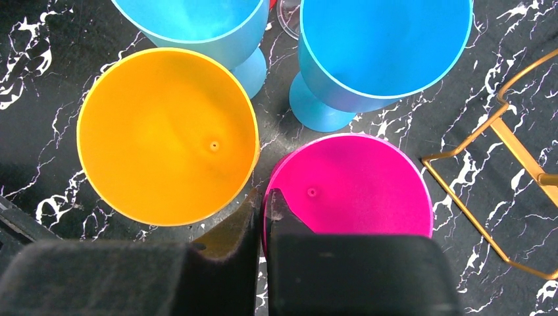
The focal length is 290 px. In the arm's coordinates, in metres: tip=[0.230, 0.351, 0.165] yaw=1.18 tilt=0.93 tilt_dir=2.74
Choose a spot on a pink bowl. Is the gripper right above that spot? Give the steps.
Pink bowl: at (349, 182)
Where the gripper would land: (268, 185)
Error right in the picture: about 0.053 m
Error up in the picture: about 0.006 m
Picture right, in the arm's axes = (cos(yaw), sin(yaw)) = (cos(1.18), sin(1.18)) = (0.381, 0.925)
Picture up, in the arm's axes = (-sin(yaw), cos(yaw)) = (-0.925, 0.381)
Move = error right * picture right + error up * picture up = 0.053 * (0.381, 0.925) + 0.006 * (-0.925, 0.381) = (0.015, 0.051) m
Goal = tip + move = (0.230, 0.351) + (0.015, 0.051) = (0.245, 0.402) m
Distance to move = sqrt(0.015^2 + 0.051^2) = 0.053 m
Lined up (within 0.02 m)? 0.053 >= 0.02, so no
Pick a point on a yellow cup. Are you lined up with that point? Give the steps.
Yellow cup: at (169, 141)
Where the gripper would land: (268, 185)
Error right in the picture: about -0.068 m
Error up in the picture: about 0.035 m
Picture right, in the arm's axes = (cos(yaw), sin(yaw)) = (cos(1.18), sin(1.18)) = (0.381, 0.925)
Picture up, in the arm's axes = (-sin(yaw), cos(yaw)) = (-0.925, 0.381)
Move = error right * picture right + error up * picture up = -0.068 * (0.381, 0.925) + 0.035 * (-0.925, 0.381) = (-0.058, -0.050) m
Goal = tip + move = (0.230, 0.351) + (-0.058, -0.050) = (0.172, 0.301) m
Distance to move = sqrt((-0.058)^2 + (-0.050)^2) = 0.077 m
Lined up (within 0.02 m)? 0.077 >= 0.02, so no
